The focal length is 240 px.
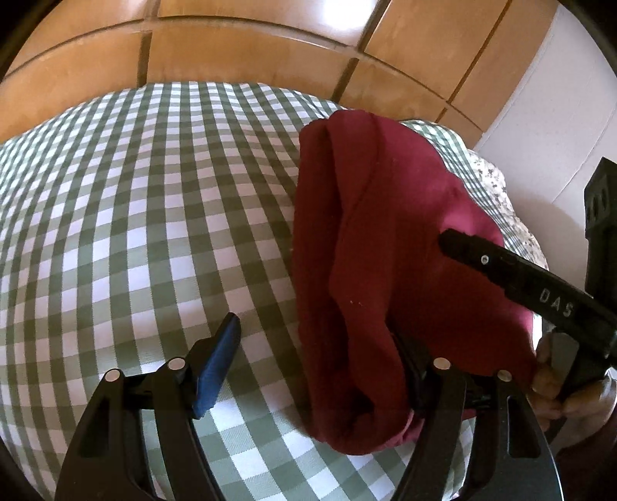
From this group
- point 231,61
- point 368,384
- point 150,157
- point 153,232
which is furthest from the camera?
point 231,61

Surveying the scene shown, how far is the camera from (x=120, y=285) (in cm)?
11.2

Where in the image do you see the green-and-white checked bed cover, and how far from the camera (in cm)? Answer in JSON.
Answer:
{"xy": [135, 212], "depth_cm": 14.0}

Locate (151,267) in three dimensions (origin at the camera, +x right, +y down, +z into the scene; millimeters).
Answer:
(-97, 5, 126)

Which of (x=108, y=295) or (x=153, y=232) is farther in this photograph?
(x=153, y=232)

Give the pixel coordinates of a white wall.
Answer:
(559, 116)

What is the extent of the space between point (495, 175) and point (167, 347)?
97.4cm

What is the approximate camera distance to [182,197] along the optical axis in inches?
6.35

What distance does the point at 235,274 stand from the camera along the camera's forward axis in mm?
145

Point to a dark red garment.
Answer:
(386,239)

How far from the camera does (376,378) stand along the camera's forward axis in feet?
0.277

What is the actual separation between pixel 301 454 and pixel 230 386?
0.055 metres

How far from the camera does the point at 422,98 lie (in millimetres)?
502

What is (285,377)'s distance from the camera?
12.1 centimetres

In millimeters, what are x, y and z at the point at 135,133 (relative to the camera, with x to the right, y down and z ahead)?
(-183, -134, 180)

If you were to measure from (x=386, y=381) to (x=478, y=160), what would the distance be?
2.821 ft

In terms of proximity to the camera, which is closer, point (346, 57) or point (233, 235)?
point (233, 235)

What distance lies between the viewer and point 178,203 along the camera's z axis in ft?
0.516

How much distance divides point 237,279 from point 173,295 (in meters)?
0.042

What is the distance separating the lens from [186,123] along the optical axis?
0.213 meters
